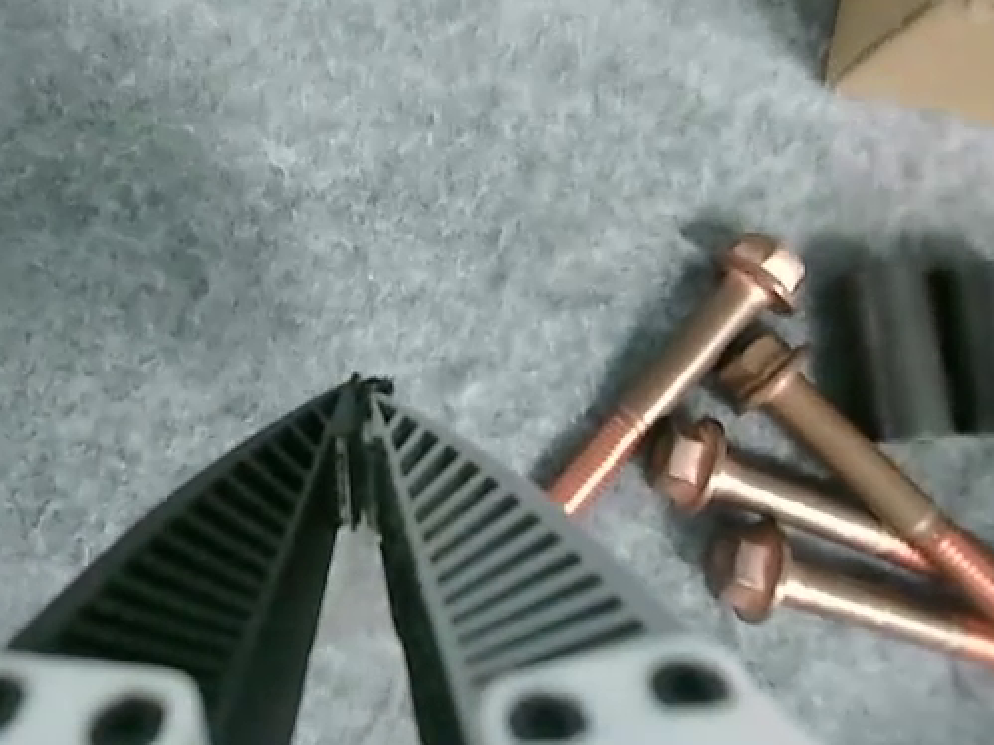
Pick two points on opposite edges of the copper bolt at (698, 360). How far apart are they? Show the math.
True size ~ 6.3 cm
Edge pixels: (598, 493), (783, 248)
Size in the image = sqrt((783 - 598)**2 + (493 - 248)**2) = 307 px
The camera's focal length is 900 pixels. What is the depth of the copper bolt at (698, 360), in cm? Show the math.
Distance = focal length * true size / size in the image = 900 * 6.3 / 307 = 18.5 cm
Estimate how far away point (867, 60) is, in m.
0.183
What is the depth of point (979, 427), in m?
0.178
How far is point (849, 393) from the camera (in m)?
0.189
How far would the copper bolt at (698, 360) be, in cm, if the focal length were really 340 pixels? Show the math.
Distance = focal length * true size / size in the image = 340 * 6.3 / 307 = 7.0 cm
